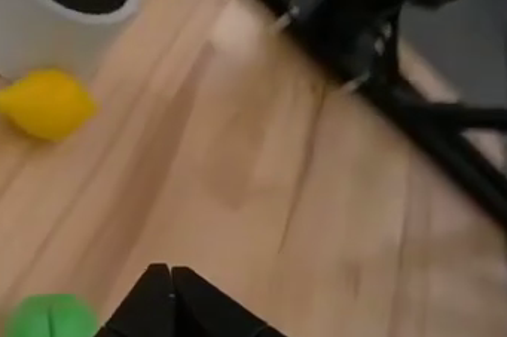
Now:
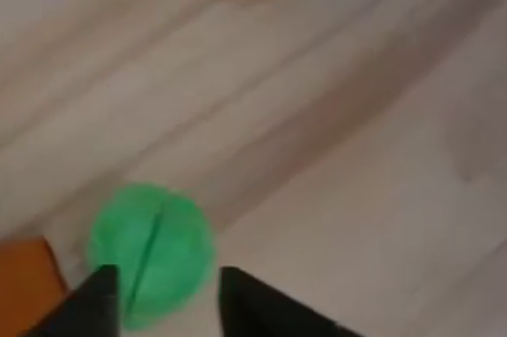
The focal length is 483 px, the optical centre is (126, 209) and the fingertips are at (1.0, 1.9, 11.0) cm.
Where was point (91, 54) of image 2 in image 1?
out of view
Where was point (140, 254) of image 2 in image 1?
out of view
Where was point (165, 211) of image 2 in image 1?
[52, 306]
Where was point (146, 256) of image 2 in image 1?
out of view
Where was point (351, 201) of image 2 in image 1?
[173, 252]
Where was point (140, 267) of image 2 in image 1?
out of view
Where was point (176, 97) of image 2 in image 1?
[23, 236]
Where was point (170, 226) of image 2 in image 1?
[59, 313]
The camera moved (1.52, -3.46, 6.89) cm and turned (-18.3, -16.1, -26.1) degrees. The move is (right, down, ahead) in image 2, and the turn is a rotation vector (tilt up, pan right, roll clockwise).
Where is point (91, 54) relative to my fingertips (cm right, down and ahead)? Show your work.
In image 1: out of view, so can't triangulate
Estimated depth ≈ 19.6 cm
Right of the camera = (x - centre x) × depth / focal length = (91 - 126) × 19.6 / 483 = -1.4 cm
Down from the camera = (y - centre y) × depth / focal length = (54 - 209) × 19.6 / 483 = -6.3 cm
From the fingertips = (right, down, depth) - fingertips = (-1.4, -6.3, 19.6) - (1.0, 1.9, 11.0) = (-2.4, -8.2, 8.6) cm
If I closed now, would that point be between the fingertips? no
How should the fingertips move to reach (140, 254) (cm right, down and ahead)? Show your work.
In image 1: out of view, so can't triangulate
Estimated depth ≈ 16.6 cm
Right of the camera = (x - centre x) × depth / focal length = (140 - 126) × 16.6 / 483 = 0.5 cm
Down from the camera = (y - centre y) × depth / focal length = (254 - 209) × 16.6 / 483 = 1.5 cm
From the fingertips = (right, down, depth) - fingertips = (0.5, 1.5, 16.6) - (1.0, 1.9, 11.0) = (-0.5, -0.4, 5.6) cm
If I closed now, would that point be between the fingertips? no
